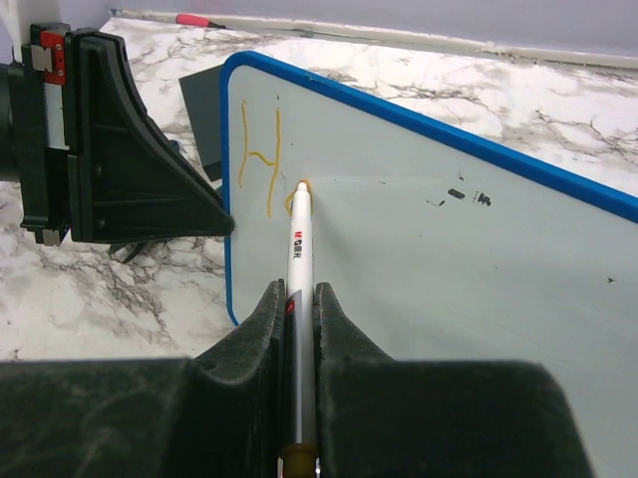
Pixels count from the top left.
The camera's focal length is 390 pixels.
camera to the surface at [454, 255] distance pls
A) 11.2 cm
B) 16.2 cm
B)
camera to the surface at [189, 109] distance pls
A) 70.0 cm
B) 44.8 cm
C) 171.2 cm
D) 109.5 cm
B)
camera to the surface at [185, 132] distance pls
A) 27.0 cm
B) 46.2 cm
B)
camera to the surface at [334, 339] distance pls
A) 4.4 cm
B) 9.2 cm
B)
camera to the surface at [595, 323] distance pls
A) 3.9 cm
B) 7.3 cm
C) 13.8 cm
C)
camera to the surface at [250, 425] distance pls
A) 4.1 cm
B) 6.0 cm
B)
